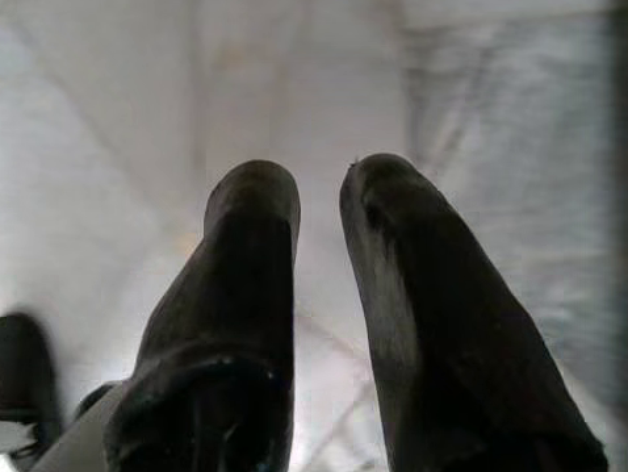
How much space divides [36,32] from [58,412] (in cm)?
46.4

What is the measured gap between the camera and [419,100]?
65.3 centimetres

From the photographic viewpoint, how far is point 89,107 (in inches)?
25.34

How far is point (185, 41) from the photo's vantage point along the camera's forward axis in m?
0.644

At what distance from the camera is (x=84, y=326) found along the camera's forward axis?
0.651 m

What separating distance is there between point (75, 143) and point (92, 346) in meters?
0.249

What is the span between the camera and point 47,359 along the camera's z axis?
64.6 centimetres

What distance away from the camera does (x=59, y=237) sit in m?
0.647

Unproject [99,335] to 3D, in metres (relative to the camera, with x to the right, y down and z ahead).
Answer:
(-0.266, 0.124, 0.651)

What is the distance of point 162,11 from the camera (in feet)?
2.105

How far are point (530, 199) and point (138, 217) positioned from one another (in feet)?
1.596

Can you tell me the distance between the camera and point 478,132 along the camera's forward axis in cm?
65.7

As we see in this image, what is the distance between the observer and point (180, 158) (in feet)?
2.124

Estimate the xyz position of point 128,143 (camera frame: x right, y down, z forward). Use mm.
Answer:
(-226, -111, 646)

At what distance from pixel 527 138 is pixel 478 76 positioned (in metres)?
0.098

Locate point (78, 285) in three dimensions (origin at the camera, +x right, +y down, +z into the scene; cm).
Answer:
(-29.0, 6.2, 64.9)

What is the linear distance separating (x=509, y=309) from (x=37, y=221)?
2.231 ft

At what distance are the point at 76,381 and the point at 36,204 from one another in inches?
8.86
